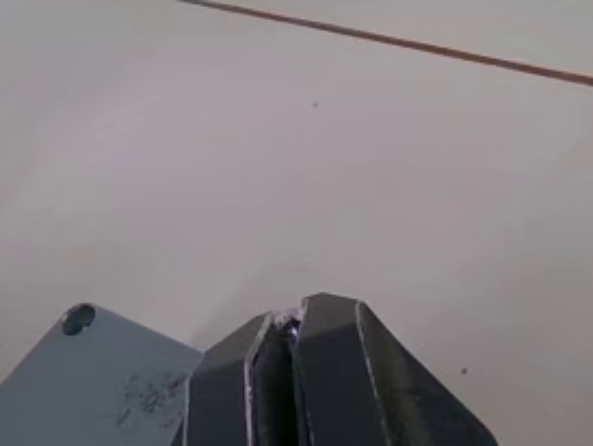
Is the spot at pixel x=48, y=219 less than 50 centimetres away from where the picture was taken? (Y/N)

Y

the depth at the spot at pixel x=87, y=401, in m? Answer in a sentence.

Seen from the camera, the spot at pixel x=87, y=401 lies at a depth of 0.125 metres.

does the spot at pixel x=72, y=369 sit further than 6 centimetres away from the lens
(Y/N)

Y

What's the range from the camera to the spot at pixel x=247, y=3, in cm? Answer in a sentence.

The distance between the lens and the spot at pixel x=247, y=3 is 33.7 centimetres.

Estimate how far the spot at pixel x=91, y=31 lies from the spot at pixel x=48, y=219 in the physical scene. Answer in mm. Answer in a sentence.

The estimated distance from the spot at pixel x=91, y=31 to the spot at pixel x=48, y=219 is 122 millimetres.

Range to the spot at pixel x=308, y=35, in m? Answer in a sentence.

In this image, the depth of the spot at pixel x=308, y=35 is roughly 0.306 metres.

